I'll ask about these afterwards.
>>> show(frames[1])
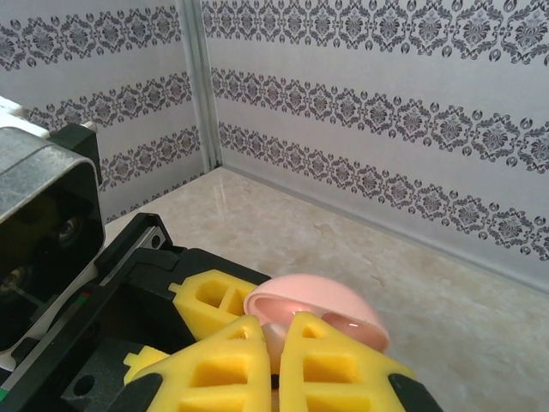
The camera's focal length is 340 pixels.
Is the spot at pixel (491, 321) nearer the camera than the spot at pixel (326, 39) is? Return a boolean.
True
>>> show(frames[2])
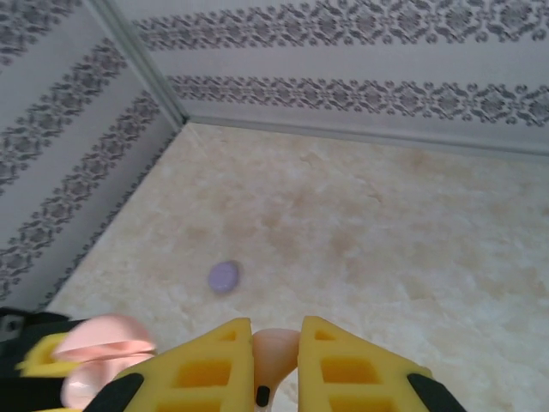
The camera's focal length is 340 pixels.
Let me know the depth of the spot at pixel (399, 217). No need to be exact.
~52 centimeters.
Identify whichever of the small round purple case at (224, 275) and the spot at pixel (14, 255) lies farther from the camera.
The spot at pixel (14, 255).
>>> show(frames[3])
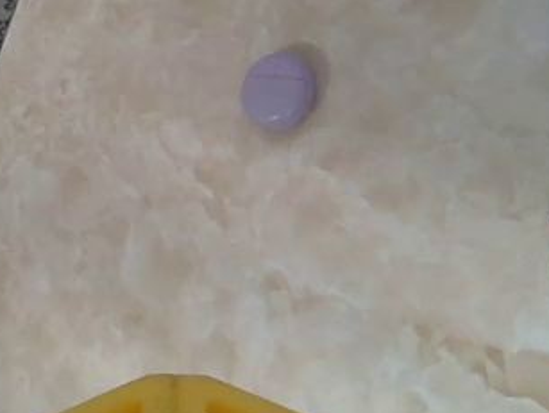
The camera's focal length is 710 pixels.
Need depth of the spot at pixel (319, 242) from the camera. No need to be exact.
~43 centimeters.
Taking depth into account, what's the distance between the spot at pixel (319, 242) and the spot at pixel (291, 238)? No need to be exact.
~2 centimeters.
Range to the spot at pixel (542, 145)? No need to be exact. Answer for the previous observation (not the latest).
~51 centimeters.
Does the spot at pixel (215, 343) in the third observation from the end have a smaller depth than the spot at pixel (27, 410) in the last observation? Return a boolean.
True
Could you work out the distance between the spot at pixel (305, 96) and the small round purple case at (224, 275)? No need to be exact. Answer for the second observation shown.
~37 centimeters.
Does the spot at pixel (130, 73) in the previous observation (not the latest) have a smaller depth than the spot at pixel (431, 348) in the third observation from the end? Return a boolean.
False
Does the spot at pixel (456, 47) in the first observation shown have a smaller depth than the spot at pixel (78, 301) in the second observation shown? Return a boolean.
True
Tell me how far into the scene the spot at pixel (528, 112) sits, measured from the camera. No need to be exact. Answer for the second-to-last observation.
~48 centimeters.
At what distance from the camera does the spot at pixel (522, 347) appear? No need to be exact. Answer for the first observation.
~43 centimeters.
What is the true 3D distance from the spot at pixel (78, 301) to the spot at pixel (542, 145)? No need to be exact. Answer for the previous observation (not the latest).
~83 centimeters.
